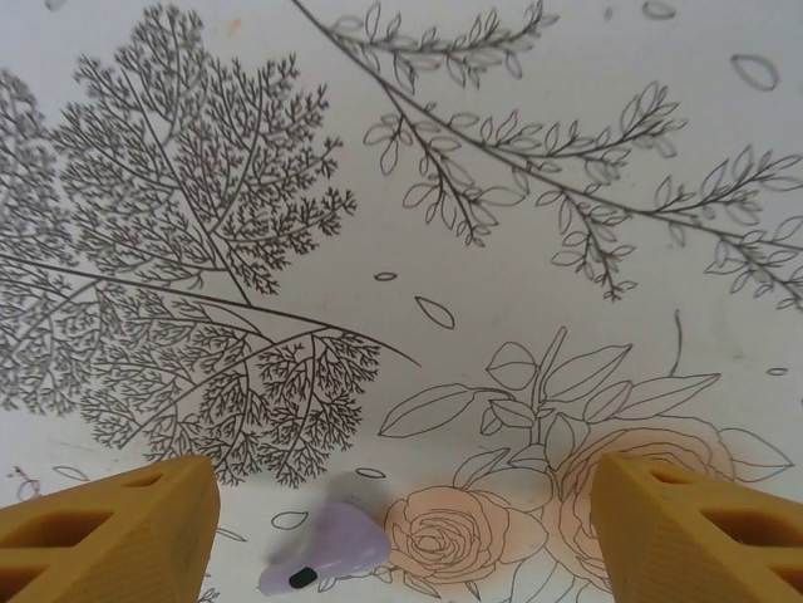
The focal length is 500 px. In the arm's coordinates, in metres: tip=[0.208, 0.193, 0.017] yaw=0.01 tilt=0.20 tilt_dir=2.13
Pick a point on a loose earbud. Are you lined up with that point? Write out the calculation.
Loose earbud: at (328, 560)
Going straight down, the gripper lands at: (409, 458)
Gap right in the image ≈ -0.015 m
Gap up in the image ≈ -0.017 m
Image right, in the arm's axes = (cos(yaw), sin(yaw)) = (cos(0.01), sin(0.01)) = (1.000, 0.010)
Image up, in the arm's axes = (-sin(yaw), cos(yaw)) = (-0.010, 1.000)
Move = gap right × image right + gap up × image up = -0.015 × (1.000, 0.010) + (-0.017) × (-0.010, 1.000) = (-0.015, -0.017) m
Goal = tip + move = (0.208, 0.193) + (-0.015, -0.017) = (0.193, 0.176) m
Length of the move = √((-0.015)² + (-0.017)²) = 0.023 m
Lined up (within 0.02 m)? 0.023 ≥ 0.02, so no
